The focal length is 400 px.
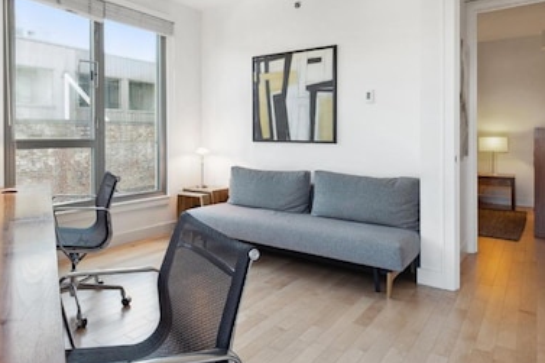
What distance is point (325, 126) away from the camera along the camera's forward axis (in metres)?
4.05

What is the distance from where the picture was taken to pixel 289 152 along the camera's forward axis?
4.33 metres

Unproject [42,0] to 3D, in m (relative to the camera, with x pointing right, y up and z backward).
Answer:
(-1.96, 1.53, -3.02)

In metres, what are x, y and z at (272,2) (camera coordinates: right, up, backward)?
(-0.01, 1.99, -4.26)

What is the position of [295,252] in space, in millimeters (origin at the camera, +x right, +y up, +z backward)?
(174, -593, -3653)

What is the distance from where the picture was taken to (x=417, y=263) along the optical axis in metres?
3.36

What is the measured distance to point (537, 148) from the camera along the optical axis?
4.80 meters

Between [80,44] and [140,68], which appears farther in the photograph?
[140,68]

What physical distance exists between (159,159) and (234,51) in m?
1.54

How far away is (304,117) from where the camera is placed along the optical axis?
13.7 feet

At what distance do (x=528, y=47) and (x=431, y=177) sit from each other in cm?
441

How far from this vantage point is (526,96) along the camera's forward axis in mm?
6291

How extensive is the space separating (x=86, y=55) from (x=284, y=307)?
9.28ft

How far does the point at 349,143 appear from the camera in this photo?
398cm

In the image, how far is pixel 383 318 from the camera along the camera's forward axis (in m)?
2.74

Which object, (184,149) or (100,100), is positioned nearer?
(100,100)

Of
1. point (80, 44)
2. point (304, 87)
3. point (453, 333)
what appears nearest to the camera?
point (453, 333)

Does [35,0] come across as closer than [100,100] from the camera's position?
Yes

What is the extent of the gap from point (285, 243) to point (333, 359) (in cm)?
125

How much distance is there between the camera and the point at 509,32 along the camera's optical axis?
591 centimetres

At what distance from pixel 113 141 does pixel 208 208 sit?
120 cm

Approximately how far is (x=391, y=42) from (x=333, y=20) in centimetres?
63

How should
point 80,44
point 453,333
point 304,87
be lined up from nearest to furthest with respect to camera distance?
point 453,333 → point 80,44 → point 304,87
